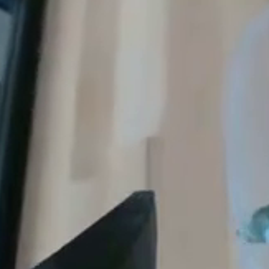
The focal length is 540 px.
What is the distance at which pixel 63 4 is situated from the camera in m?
0.396

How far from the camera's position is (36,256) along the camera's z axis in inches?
13.36

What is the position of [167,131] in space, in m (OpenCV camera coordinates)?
(0.018, -0.002, 0.276)

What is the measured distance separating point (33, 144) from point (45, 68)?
5.6cm

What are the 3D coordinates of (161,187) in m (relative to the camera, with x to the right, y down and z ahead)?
(0.014, 0.026, 0.270)

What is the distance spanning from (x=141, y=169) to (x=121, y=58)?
76 millimetres

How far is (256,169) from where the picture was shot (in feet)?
0.742

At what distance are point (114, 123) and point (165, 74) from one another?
45mm

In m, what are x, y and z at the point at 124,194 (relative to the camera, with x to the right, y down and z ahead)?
(-0.004, 0.032, 0.290)

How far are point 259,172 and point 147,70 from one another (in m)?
0.104

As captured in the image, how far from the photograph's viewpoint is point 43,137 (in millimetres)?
370

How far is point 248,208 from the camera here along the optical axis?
224 millimetres

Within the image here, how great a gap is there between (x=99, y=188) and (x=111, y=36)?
0.318 feet

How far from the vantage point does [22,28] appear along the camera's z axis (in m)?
0.409

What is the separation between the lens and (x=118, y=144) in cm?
30.5

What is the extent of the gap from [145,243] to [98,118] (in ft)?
0.786

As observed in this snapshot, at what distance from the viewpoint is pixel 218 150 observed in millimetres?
246

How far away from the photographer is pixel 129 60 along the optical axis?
0.317m
